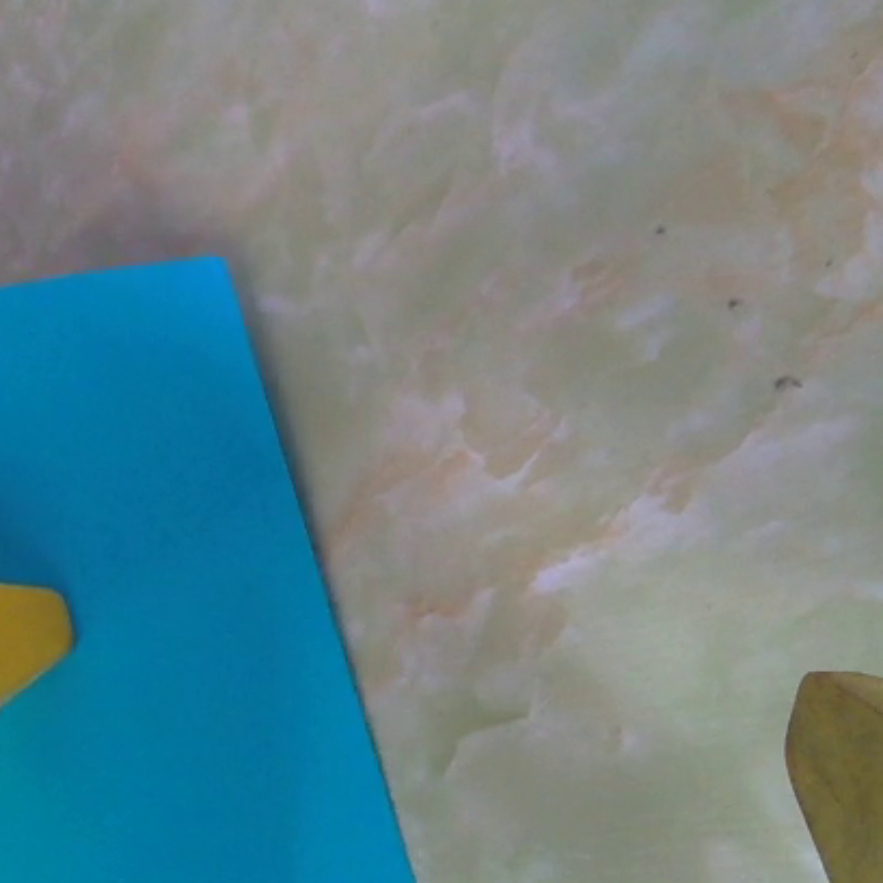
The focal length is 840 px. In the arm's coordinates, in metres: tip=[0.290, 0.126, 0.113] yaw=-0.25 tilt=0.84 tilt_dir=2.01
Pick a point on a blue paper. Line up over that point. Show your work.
Blue paper: pixel (186, 767)
Going straight down, the gripper lands at: (649, 638)
Gap right in the image ≈ -0.108 m
Gap up in the image ≈ -0.033 m
Image right, in the arm's axes = (cos(yaw), sin(yaw)) = (cos(-0.25), sin(-0.25)) = (0.969, -0.247)
Image up, in the arm's axes = (-sin(yaw), cos(yaw)) = (0.247, 0.969)
Move = gap right · image right + gap up · image up = -0.108 · (0.969, -0.247) + (-0.033) · (0.247, 0.969) = (-0.113, -0.005) m
Goal = tip + move = (0.290, 0.126) + (-0.113, -0.005) = (0.177, 0.121) m
Length of the move = √((-0.113)² + (-0.005)²) = 0.113 m
Lined up already (within 0.02 m)? 0.113 ≥ 0.02, so no
